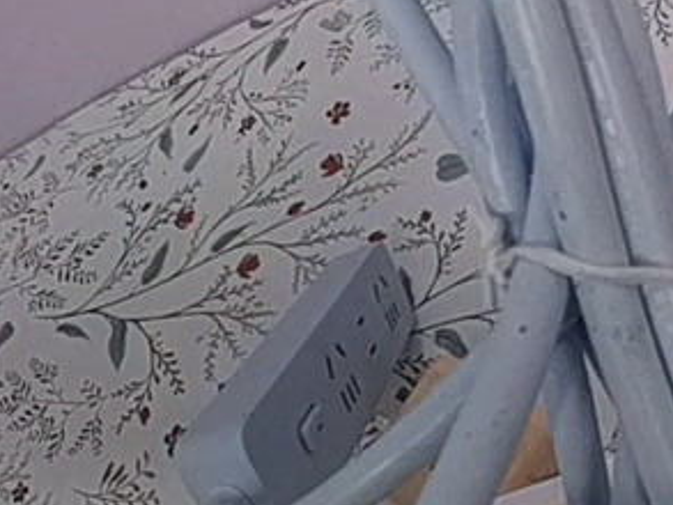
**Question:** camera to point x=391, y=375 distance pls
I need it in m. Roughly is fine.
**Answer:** 0.35 m

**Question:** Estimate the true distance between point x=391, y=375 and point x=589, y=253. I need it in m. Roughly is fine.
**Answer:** 0.28 m

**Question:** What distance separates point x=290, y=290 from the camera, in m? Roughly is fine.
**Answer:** 0.41 m

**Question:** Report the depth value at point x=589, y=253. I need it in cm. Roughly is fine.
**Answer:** 8 cm

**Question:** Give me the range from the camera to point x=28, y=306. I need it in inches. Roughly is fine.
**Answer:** 21 in

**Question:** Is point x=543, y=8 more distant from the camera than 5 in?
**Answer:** no

